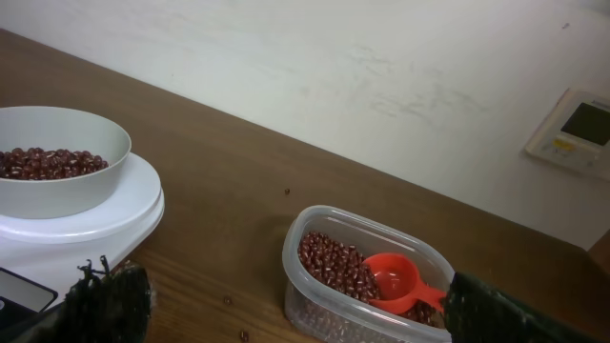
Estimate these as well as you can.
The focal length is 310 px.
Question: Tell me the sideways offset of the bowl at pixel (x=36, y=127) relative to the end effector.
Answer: Just about 25.0cm to the left.

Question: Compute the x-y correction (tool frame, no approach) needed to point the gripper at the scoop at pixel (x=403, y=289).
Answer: 9.3cm to the right and 14.7cm down.

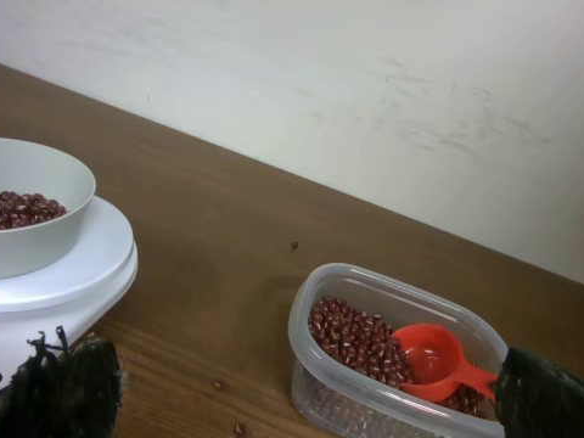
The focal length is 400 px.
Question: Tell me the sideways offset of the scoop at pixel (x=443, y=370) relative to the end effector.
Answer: Just about 9.3cm to the right.

